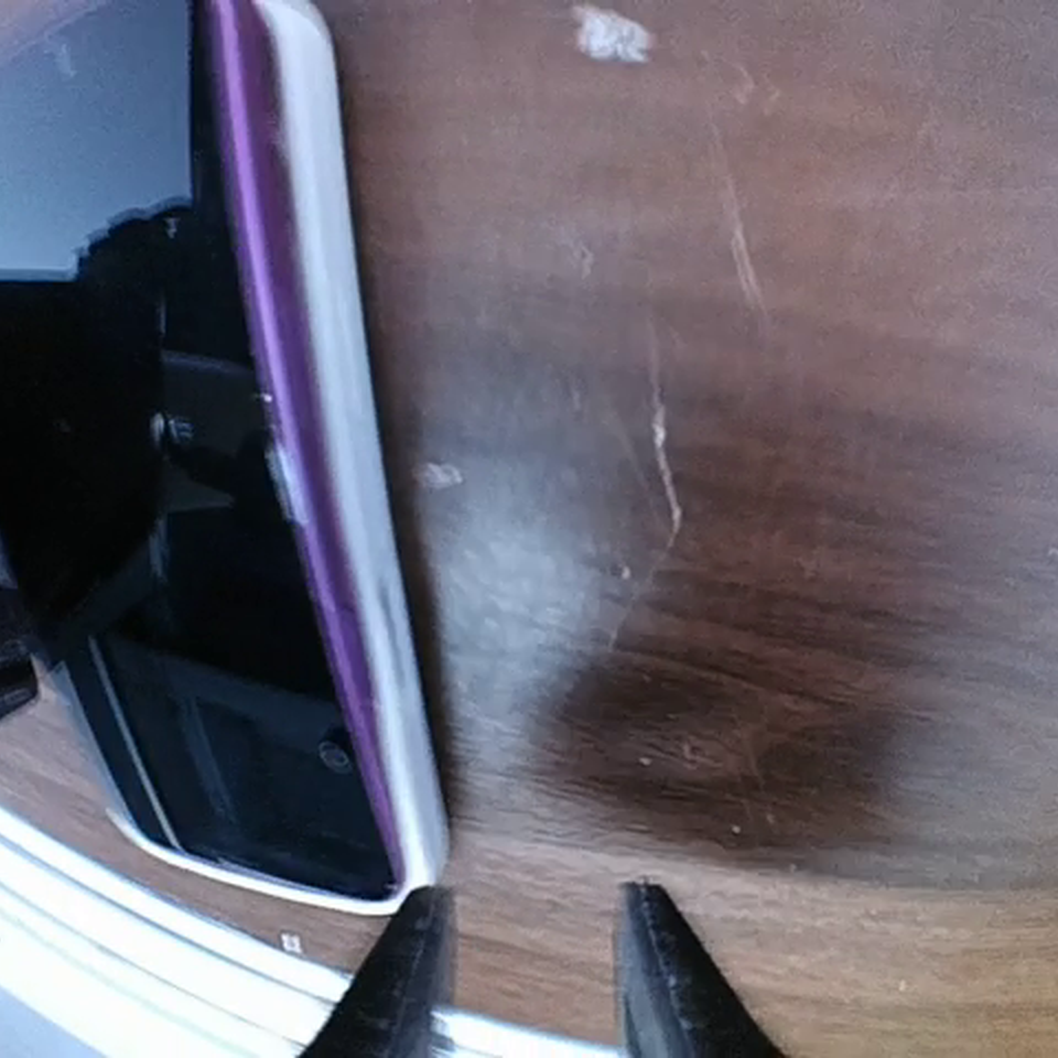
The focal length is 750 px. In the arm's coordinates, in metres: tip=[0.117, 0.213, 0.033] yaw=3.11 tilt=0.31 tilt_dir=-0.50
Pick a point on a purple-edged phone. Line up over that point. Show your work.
Purple-edged phone: pixel (137, 199)
Going straight down, the gripper lands at: (577, 815)
Offset right in the picture ~ -0.058 m
Offset up in the picture ~ 0.098 m
Picture right, in the arm's axes = (cos(yaw), sin(yaw)) = (cos(3.11), sin(3.11)) = (-1.000, 0.032)
Picture up, in the arm's axes = (-sin(yaw), cos(yaw)) = (-0.032, -1.000)
Move = offset right * picture right + offset up * picture up = -0.058 * (-1.000, 0.032) + 0.098 * (-0.032, -1.000) = (0.055, -0.100) m
Target = tip + move = (0.117, 0.213) + (0.055, -0.100) = (0.172, 0.113) m
Length of the move = sqrt(0.055**2 + (-0.100)**2) = 0.114 m
Lined up before moving (within 0.02 m)? 0.114 >= 0.02, so no
